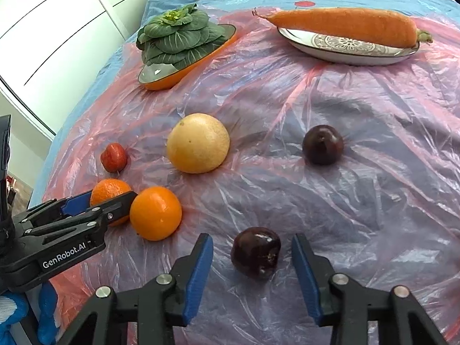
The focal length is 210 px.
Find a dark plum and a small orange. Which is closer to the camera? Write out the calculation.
Dark plum: at (255, 251), depth: about 10.9 cm
Small orange: at (156, 212), depth: about 13.8 cm
Comparison: 10.9 < 13.8
Closer: dark plum
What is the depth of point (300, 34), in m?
0.234
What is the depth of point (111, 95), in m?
0.313
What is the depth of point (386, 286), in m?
0.091
